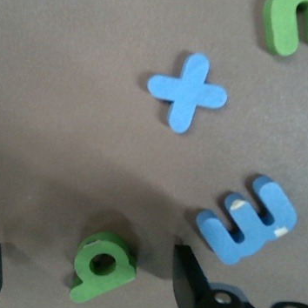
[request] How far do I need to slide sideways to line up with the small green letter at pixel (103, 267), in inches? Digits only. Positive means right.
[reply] +0.3
